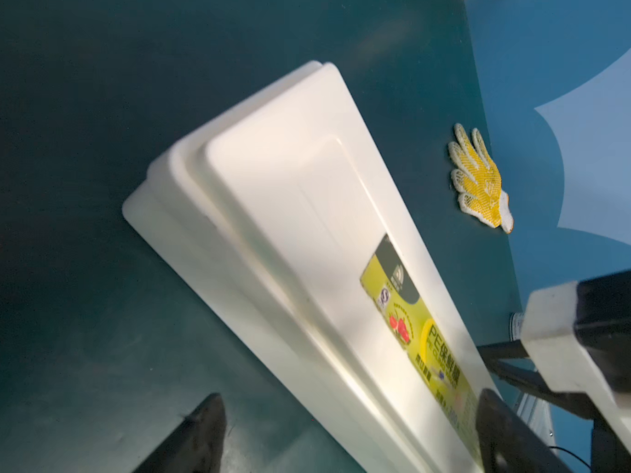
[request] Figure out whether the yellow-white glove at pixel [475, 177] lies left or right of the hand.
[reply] Right, as far as I can tell.
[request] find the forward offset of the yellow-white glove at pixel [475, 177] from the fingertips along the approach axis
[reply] About 382 millimeters.
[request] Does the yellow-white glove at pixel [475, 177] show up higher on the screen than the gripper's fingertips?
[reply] Yes.
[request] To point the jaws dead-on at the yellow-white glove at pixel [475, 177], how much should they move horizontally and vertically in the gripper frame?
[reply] Shift 189 millimeters right and 81 millimeters down.
